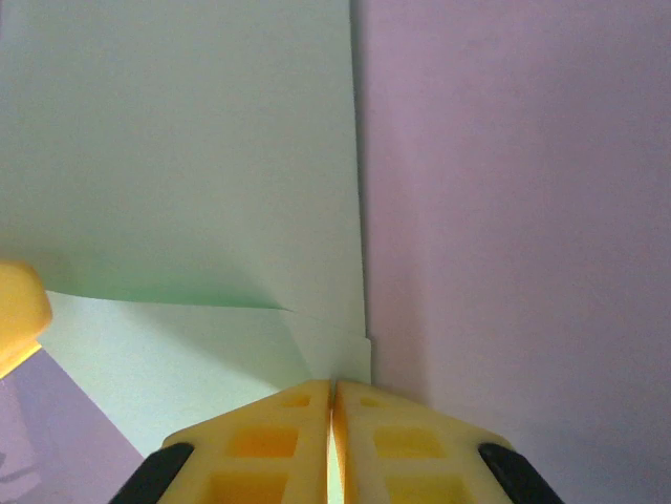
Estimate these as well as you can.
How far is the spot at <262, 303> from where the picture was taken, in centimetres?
9.7 cm
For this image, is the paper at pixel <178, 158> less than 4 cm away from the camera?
no
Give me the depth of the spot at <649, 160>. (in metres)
0.053 m
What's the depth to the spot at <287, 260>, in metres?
0.089 m
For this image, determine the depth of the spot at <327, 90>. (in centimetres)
7.4 cm
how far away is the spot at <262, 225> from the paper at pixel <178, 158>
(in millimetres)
28 mm
